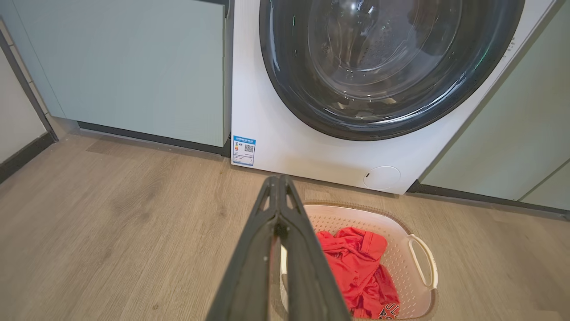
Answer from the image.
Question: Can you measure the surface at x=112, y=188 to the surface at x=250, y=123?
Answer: Estimated: 17.4 inches.

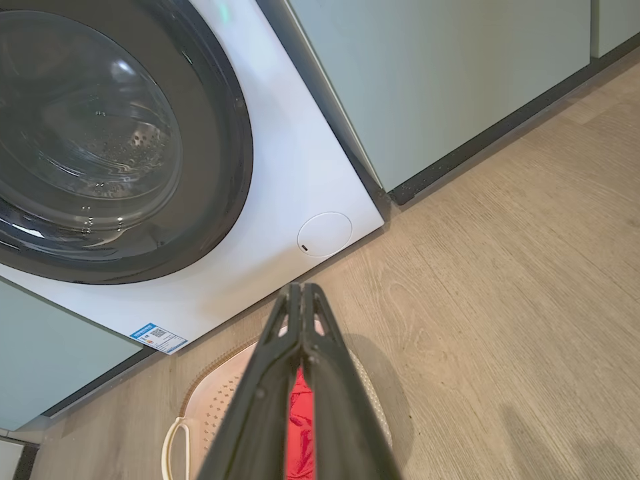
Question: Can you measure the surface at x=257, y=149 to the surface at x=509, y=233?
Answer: Estimated: 17.3 inches.

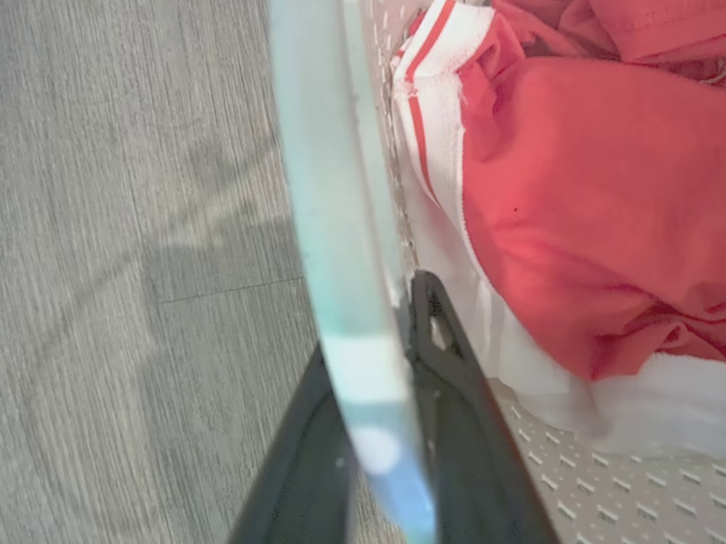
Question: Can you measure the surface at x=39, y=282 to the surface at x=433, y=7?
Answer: Estimated: 8.6 inches.

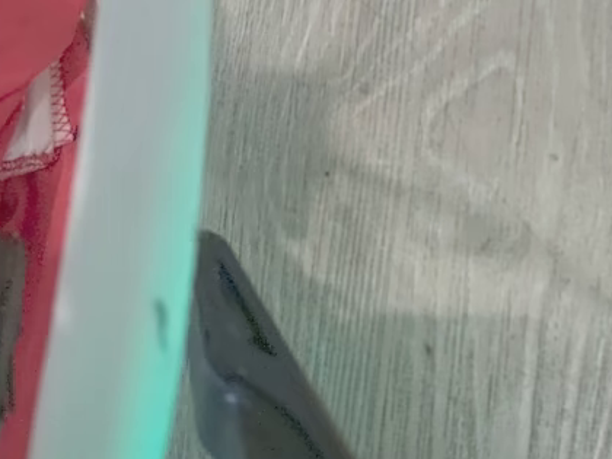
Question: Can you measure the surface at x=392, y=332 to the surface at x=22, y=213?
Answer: Estimated: 4.9 inches.

